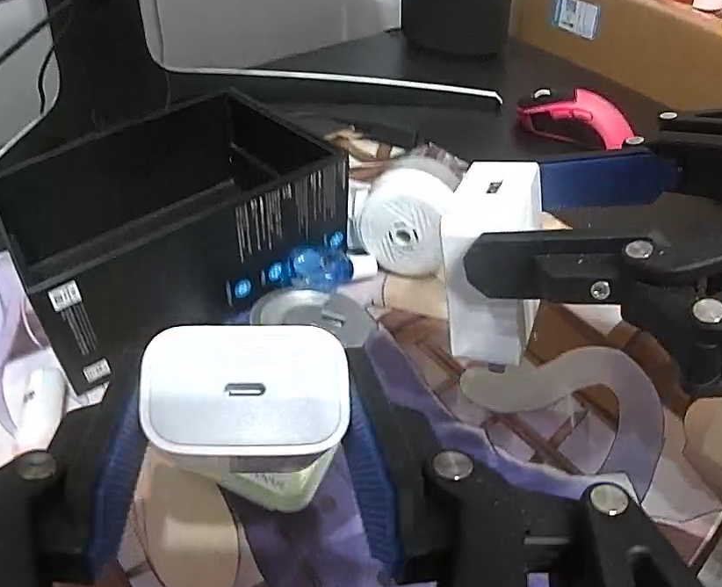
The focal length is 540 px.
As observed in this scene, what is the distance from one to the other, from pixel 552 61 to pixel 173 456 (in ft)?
2.197

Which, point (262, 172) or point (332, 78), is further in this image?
point (332, 78)

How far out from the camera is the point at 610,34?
1.840ft

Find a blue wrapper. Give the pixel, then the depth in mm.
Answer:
(307, 267), 288 mm

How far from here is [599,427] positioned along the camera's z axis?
24.5 centimetres

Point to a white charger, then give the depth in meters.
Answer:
(246, 386), 0.108 meters

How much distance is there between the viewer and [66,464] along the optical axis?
76mm

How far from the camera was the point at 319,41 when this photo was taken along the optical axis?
77.3 cm

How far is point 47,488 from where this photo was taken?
0.069 meters

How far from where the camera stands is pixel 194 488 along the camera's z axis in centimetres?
21.4

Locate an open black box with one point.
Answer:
(180, 201)

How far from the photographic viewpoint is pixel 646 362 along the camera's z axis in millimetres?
275

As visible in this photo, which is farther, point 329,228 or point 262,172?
point 262,172

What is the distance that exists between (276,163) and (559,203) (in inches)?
7.93

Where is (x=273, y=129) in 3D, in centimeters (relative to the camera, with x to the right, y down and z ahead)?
(-5.2, -9.9, 31.3)

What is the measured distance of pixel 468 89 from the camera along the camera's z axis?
1.618 ft

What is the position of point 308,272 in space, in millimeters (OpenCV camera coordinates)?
(-28, -11, 288)

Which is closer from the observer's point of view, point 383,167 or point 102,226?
point 102,226

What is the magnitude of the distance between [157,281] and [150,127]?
0.127 meters

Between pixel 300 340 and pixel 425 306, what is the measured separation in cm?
19.5
